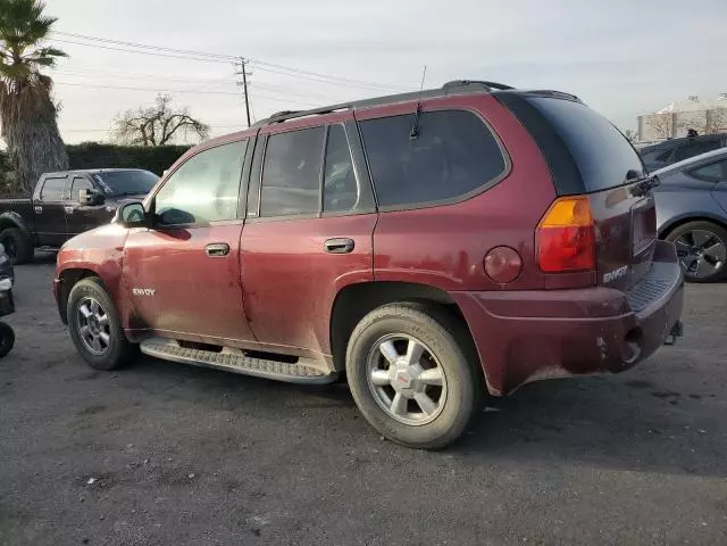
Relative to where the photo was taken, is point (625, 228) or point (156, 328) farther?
point (156, 328)

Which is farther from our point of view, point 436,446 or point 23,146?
point 23,146

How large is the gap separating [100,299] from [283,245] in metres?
2.09

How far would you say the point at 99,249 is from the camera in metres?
5.14

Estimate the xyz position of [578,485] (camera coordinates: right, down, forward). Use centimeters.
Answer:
(103, 102, 312)

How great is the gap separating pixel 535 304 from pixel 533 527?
3.22 feet

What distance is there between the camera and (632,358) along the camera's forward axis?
311 centimetres

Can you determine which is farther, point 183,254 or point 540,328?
point 183,254

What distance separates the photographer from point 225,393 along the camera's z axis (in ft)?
15.4

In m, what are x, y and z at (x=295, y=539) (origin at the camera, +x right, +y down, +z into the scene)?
(-0.29, 1.14, 2.79)

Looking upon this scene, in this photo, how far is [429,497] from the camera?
3.06m

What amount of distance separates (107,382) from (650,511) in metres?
3.93

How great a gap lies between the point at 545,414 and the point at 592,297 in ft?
4.01

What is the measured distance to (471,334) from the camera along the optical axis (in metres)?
3.27

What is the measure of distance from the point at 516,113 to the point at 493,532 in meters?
1.97

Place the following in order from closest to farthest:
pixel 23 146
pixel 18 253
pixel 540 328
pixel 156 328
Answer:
pixel 540 328, pixel 156 328, pixel 18 253, pixel 23 146

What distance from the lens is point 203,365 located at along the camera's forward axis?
14.7 ft

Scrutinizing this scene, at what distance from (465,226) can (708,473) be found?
5.48 ft

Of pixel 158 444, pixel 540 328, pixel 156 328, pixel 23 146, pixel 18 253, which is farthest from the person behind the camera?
pixel 23 146

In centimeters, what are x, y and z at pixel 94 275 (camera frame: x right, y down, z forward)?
(-222, 2, 536)

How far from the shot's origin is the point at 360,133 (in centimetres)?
372

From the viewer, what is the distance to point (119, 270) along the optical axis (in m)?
4.96

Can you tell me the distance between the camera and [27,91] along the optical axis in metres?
20.4
